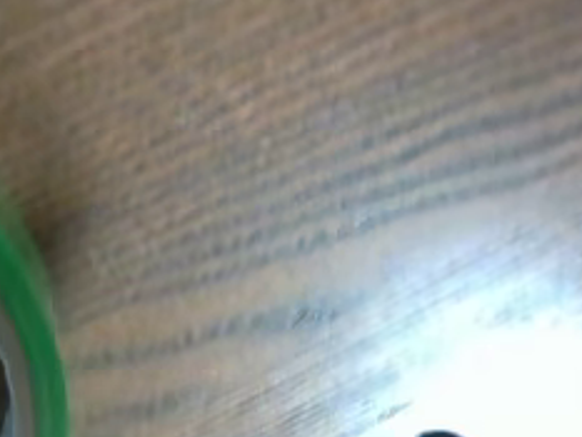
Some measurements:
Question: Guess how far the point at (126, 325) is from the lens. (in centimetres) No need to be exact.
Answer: 15

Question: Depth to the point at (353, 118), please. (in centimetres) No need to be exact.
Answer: 16

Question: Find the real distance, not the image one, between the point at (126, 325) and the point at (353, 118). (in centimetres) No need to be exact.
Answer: 6

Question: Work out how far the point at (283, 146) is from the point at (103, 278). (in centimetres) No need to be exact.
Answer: 4

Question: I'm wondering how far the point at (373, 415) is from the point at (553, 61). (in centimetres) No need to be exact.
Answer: 7

